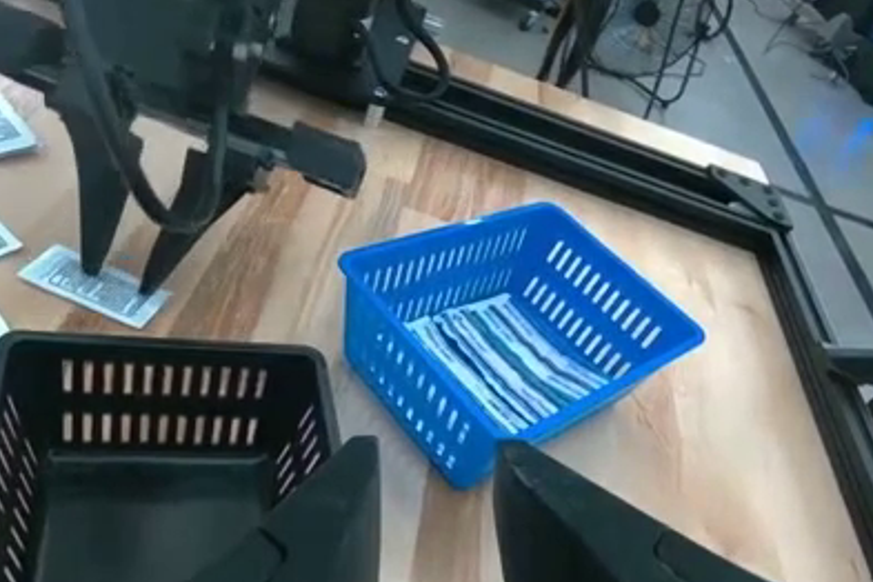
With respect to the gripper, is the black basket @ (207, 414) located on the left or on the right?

Left

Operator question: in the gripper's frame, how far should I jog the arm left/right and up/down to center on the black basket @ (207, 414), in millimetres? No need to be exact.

Left: 74 millimeters / down: 69 millimeters

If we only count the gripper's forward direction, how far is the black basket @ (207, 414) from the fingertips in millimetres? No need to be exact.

~156 millimeters

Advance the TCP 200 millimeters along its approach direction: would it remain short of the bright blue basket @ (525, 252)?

Yes

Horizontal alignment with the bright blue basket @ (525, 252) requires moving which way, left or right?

Right

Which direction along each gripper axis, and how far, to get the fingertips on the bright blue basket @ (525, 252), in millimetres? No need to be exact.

Right: 77 millimeters / down: 41 millimeters / forward: 308 millimeters

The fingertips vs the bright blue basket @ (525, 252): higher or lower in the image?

Lower

